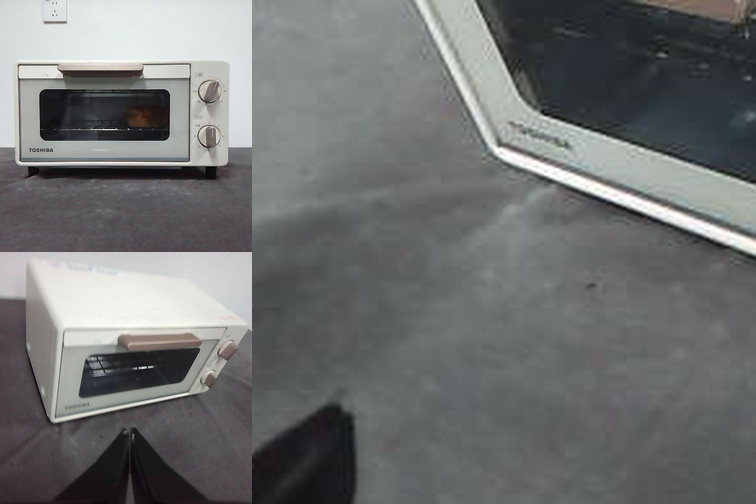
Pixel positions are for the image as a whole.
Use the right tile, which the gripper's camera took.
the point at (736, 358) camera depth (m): 0.477
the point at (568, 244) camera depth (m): 0.558
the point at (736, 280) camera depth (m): 0.505
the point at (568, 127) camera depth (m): 0.527
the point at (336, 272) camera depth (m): 0.603
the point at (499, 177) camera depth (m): 0.609
